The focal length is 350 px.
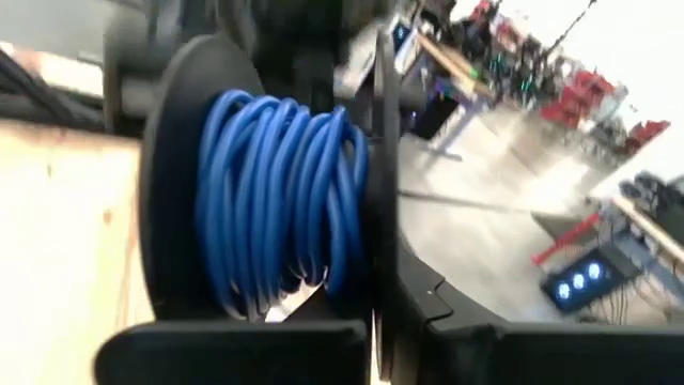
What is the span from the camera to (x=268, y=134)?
3.54 inches

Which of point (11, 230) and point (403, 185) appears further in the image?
point (403, 185)

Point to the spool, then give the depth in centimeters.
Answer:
[175, 203], 7.9 centimeters

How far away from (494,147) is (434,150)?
1619mm

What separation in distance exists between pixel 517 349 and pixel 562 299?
2.86 m

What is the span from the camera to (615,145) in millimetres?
4780

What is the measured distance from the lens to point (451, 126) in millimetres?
3649

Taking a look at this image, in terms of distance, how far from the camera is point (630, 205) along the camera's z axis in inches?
92.79

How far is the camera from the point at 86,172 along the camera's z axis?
1.445 ft

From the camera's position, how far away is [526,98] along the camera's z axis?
3.50 meters

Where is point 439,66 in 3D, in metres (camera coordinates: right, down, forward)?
(1.042, -1.285, 3.601)

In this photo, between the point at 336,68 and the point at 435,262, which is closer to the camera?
the point at 336,68

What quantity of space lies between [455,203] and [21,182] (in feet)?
9.04

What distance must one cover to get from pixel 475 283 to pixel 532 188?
2566mm

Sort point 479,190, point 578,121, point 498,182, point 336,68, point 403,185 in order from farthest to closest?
point 578,121 → point 498,182 → point 479,190 → point 403,185 → point 336,68

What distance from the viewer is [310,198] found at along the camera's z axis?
0.283 feet

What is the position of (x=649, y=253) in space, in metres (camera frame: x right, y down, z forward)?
(2.198, 0.463, 2.416)

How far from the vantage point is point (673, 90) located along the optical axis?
4396mm
